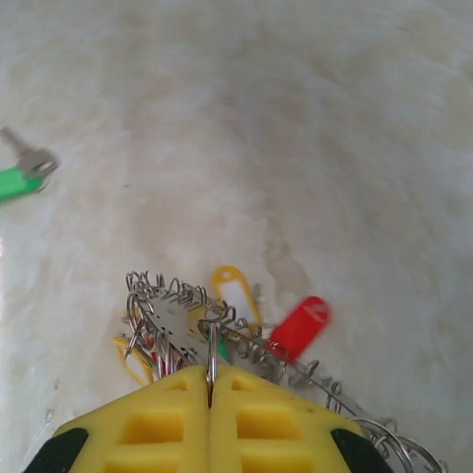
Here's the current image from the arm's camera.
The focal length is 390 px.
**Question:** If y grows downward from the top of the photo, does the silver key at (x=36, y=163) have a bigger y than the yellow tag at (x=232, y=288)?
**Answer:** no

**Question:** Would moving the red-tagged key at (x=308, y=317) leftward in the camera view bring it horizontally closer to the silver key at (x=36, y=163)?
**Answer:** yes

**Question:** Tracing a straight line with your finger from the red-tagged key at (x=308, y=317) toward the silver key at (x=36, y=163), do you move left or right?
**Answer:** left

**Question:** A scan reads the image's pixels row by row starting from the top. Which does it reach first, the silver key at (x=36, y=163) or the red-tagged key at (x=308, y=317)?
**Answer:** the silver key

